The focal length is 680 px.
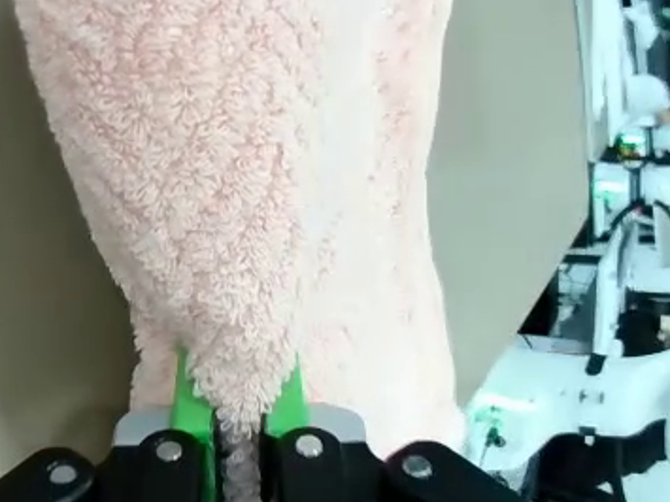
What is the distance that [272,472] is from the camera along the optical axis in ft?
0.384

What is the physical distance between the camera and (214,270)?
0.399ft

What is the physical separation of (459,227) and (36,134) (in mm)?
348

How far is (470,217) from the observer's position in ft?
1.650

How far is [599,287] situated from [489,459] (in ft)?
3.682

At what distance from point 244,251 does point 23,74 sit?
0.100m

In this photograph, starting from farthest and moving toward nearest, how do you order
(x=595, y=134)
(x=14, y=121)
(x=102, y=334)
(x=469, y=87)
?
(x=595, y=134) > (x=469, y=87) > (x=102, y=334) > (x=14, y=121)

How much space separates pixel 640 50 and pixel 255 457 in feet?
14.595

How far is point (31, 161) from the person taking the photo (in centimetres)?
17.9

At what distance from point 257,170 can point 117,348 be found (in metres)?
0.116

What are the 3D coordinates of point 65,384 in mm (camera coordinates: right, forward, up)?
(-80, 193, -41)

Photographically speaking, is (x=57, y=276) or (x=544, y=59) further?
(x=544, y=59)

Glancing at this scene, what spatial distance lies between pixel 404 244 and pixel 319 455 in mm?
110

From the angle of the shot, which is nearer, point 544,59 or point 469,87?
point 469,87

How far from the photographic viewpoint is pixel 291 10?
0.393 feet

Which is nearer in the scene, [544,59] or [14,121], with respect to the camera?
[14,121]

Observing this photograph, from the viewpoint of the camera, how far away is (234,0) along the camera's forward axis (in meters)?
0.114

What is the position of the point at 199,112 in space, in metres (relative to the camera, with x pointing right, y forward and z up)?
(-0.023, 0.116, 0.024)

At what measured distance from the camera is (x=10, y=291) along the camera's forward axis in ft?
0.573

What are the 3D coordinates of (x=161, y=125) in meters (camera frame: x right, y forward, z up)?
(-0.030, 0.115, 0.022)

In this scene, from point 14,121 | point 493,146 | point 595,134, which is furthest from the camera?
point 595,134

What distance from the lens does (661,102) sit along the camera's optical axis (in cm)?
327.9

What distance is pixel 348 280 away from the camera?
7.17 inches
